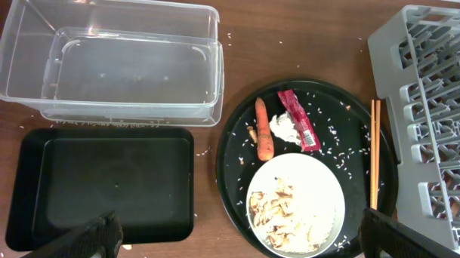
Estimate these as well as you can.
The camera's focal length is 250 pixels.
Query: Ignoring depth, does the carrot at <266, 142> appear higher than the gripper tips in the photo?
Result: Yes.
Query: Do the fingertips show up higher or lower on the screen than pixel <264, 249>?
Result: In the photo, the fingertips appear higher than pixel <264, 249>.
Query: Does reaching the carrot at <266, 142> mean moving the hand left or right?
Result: That's right.
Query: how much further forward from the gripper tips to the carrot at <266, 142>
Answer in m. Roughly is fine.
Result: Roughly 0.33 metres.
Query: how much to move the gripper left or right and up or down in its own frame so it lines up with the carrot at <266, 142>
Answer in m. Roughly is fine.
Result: Shift 0.04 metres right and 0.14 metres down.
